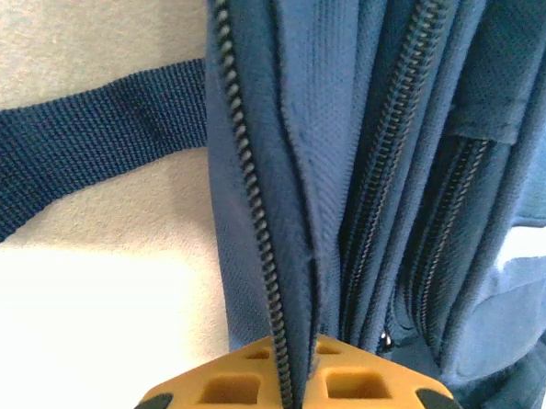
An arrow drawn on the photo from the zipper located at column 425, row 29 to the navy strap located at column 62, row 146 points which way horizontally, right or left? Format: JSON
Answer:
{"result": "left"}
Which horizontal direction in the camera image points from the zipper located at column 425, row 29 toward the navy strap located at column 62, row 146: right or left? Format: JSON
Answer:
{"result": "left"}
